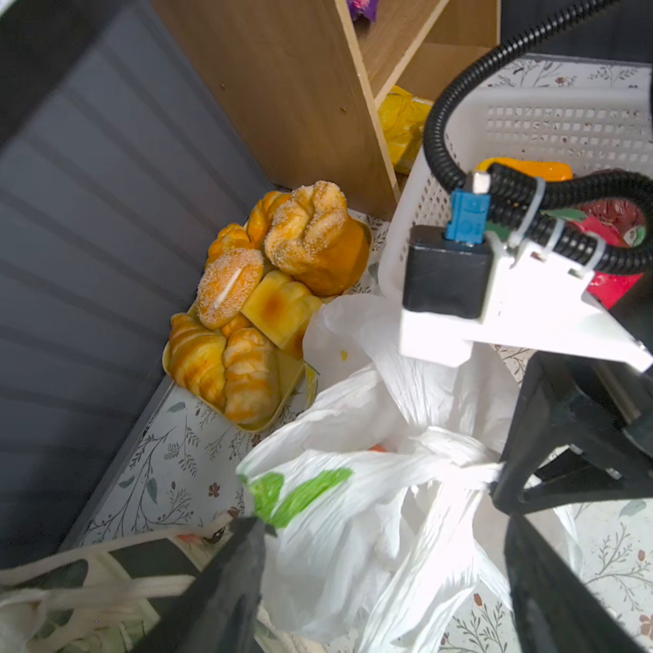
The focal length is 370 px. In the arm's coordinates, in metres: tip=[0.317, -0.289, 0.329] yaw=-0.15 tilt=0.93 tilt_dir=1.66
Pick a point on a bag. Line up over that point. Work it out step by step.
Bag: at (356, 509)
Where the gripper would land: (438, 522)
Offset right in the image: about -0.028 m
Offset up in the image: about 0.006 m
Image right, in the arm's axes = (cos(yaw), sin(yaw)) = (cos(-0.15), sin(-0.15)) = (0.989, -0.149)
Image up, in the arm's axes = (-sin(yaw), cos(yaw)) = (0.149, 0.989)
Move = offset right * image right + offset up * image up = -0.028 * (0.989, -0.149) + 0.006 * (0.149, 0.989) = (-0.027, 0.010) m
New position = tip + move = (0.317, -0.289) + (-0.027, 0.010) = (0.290, -0.279) m
Length of the move = sqrt((-0.027)^2 + 0.010^2) = 0.029 m
Already lined up (within 0.02 m)? 0.029 >= 0.02, so no
